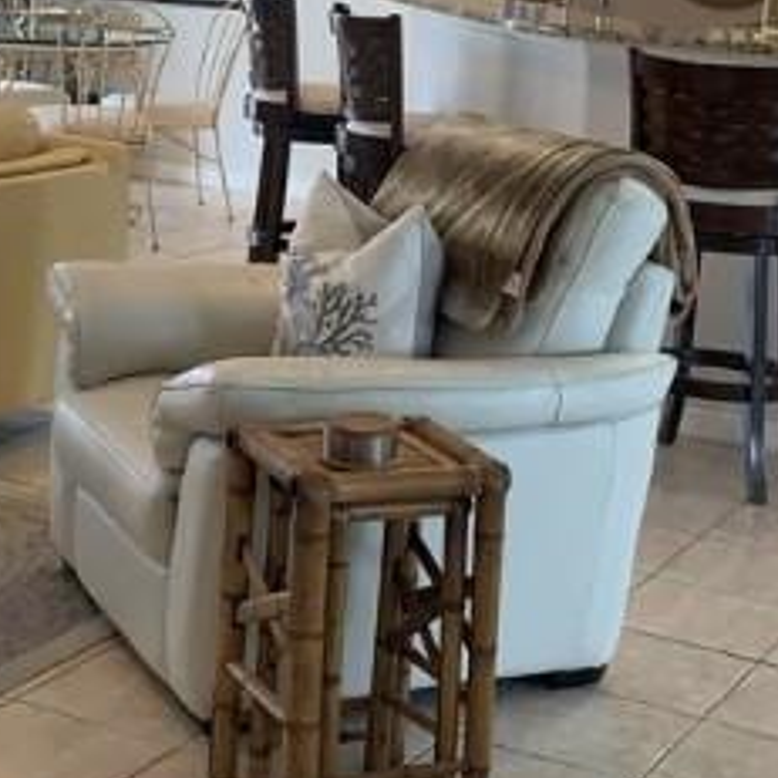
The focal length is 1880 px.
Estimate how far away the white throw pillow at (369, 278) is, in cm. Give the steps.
Edges: (327, 176), (327, 356)
Actual size ≈ 31.6 cm
Size in pixels = 356 - 176 = 180 px
Depth = focal length × actual size / size in pixels = 1880 × 31.6 / 180 = 330.0 cm
